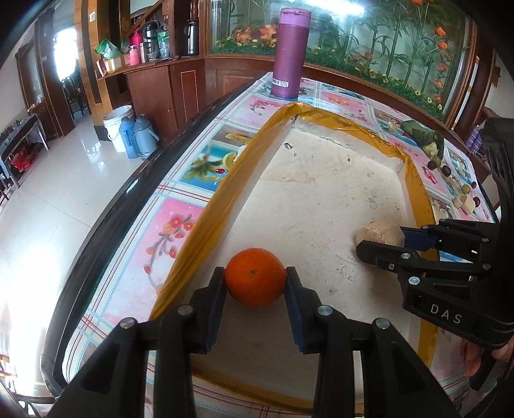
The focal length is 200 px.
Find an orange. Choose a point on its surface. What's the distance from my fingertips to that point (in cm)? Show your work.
Where the fingertips would meet: at (253, 273), depth: about 13.1 cm
Orange: at (254, 273), depth: about 10.1 cm
Forward = object depth - fingertip depth = 10.1 - 13.1 = -3.0 cm
Right of the fingertips: about 0.0 cm
Down from the fingertips: about -0.8 cm
Total distance = sqrt(forward^2 + right^2 + down^2) = sqrt((-3.0)^2 + 0.0^2 + (-0.8)^2) = 3.1 cm
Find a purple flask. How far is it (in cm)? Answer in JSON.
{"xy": [284, 71], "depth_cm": 31.9}
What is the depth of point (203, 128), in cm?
24.9
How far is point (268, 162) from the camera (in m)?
0.208
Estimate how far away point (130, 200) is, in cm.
17.2
